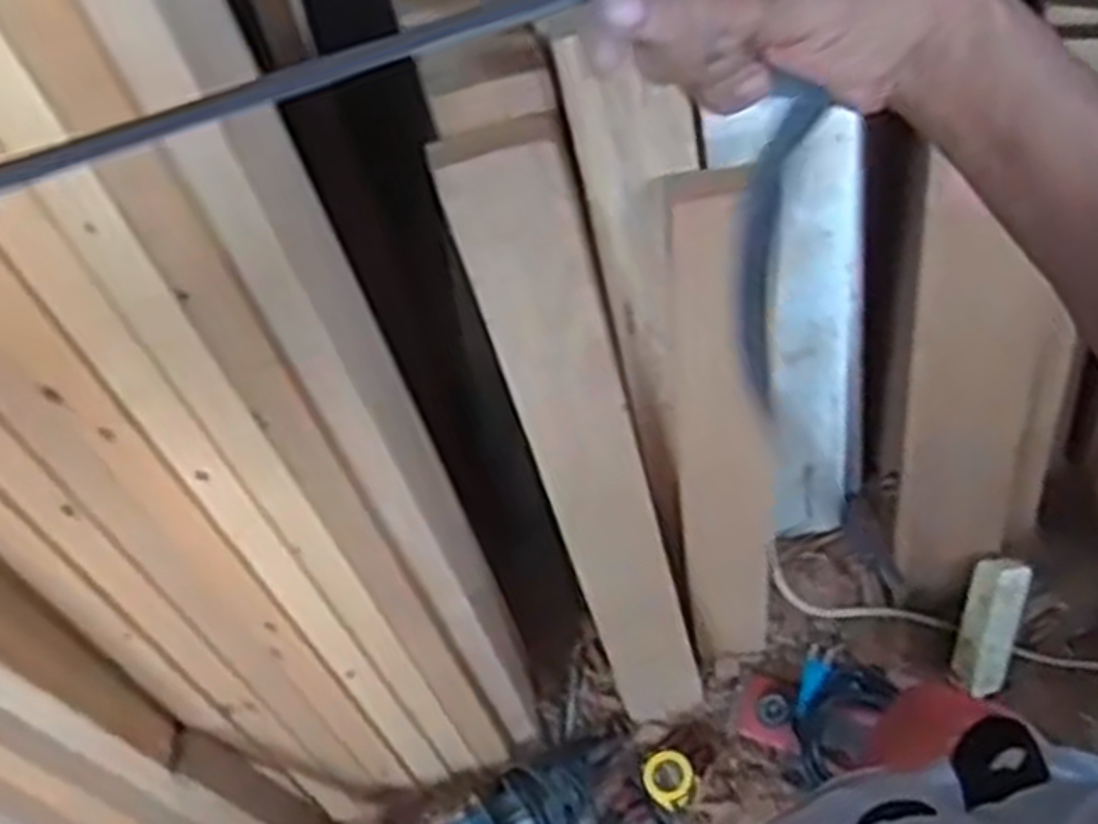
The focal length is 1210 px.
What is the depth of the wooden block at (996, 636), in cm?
140.9
